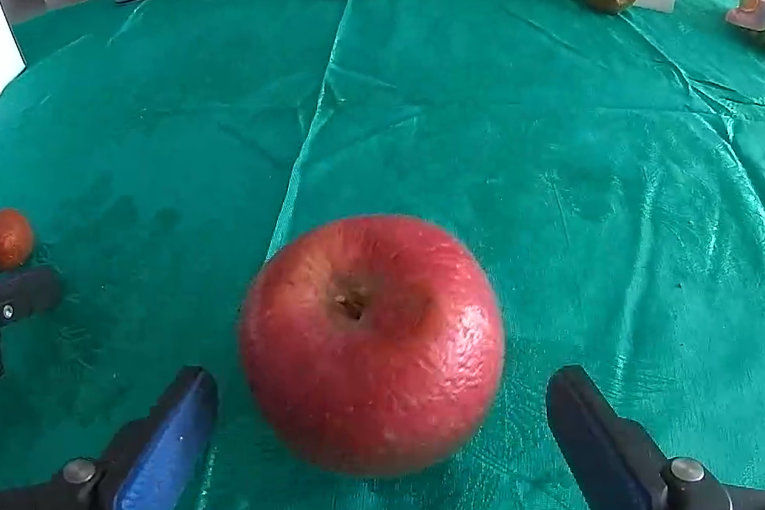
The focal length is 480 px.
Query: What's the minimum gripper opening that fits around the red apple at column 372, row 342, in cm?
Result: 5.6 centimeters
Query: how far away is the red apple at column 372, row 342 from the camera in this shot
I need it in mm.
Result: 91 millimeters
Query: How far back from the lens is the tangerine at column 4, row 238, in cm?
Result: 17.1 centimeters
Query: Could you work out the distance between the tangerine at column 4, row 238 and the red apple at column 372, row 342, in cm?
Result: 19.2 centimeters
